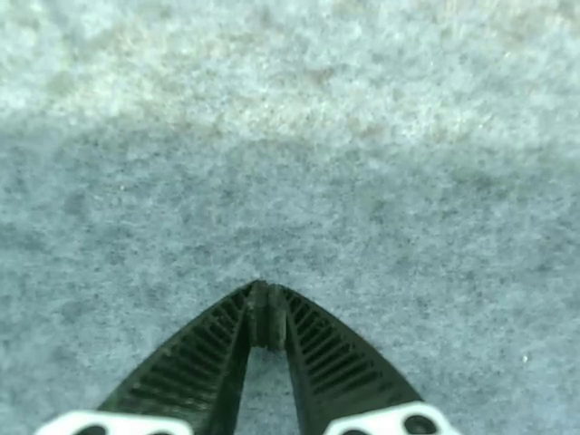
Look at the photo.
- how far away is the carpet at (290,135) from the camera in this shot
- The depth is 11.5 centimetres.
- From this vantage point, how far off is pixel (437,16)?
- Estimated at 11.0 centimetres.
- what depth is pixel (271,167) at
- I'd say 11.6 centimetres.
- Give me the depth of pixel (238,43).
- About 11.1 centimetres.
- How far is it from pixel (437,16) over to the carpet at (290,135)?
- Somewhere around 5.0 centimetres.
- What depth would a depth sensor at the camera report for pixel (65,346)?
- The depth is 12.4 centimetres.
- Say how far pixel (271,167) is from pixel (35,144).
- Just about 6.6 centimetres.
